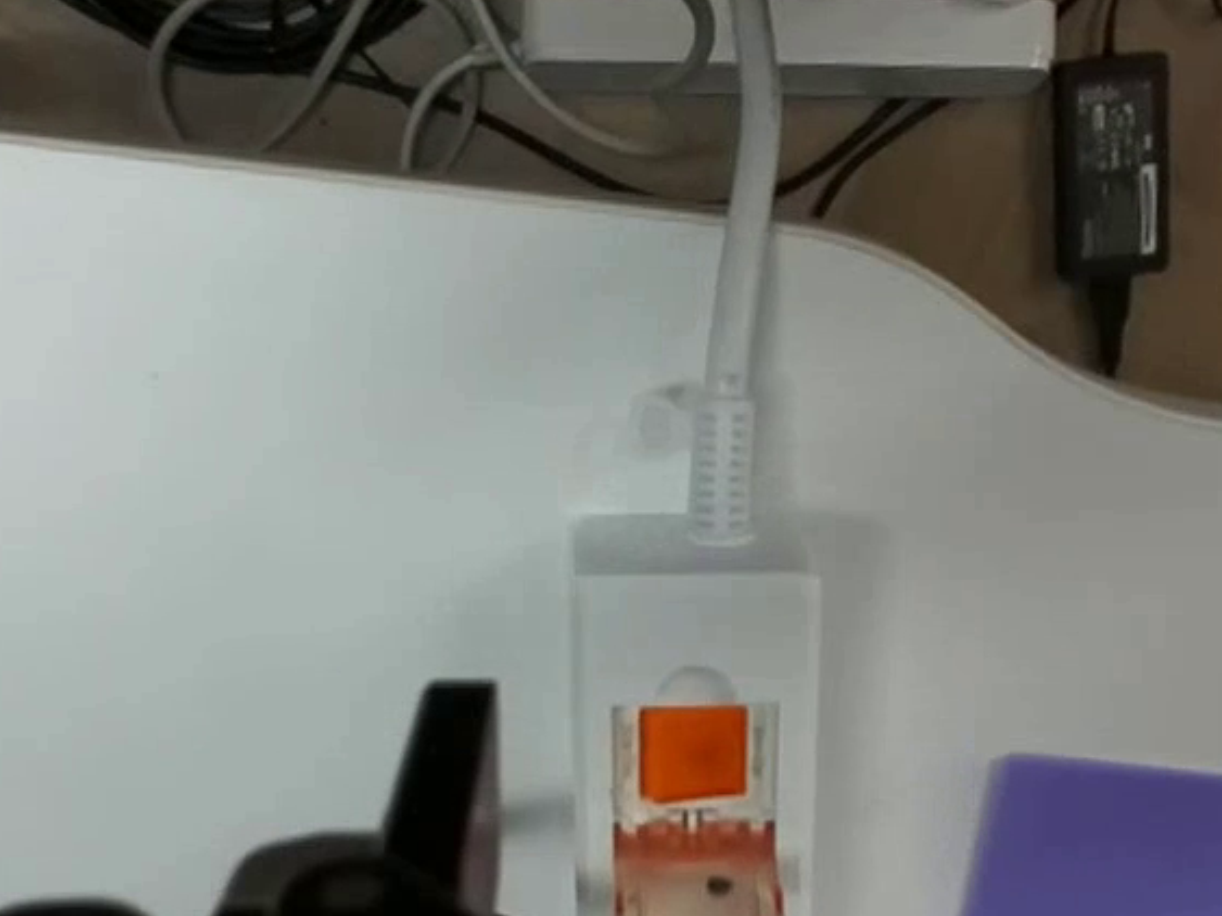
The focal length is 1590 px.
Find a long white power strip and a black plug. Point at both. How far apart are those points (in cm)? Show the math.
Long white power strip: pixel (873, 44), depth ≈ 95.4 cm
Black plug: pixel (1105, 87), depth ≈ 101.1 cm
Difference across the image ≈ 15.6 cm
Depth difference = 101.1 − 95.4 = 5.7 cm
Total distance = √(difference across the image² + depth difference²) = √(15.6² + 5.7²) = 16.6 cm
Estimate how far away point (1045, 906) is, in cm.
37.4
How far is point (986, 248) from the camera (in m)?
1.09
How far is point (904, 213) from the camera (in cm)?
108.3
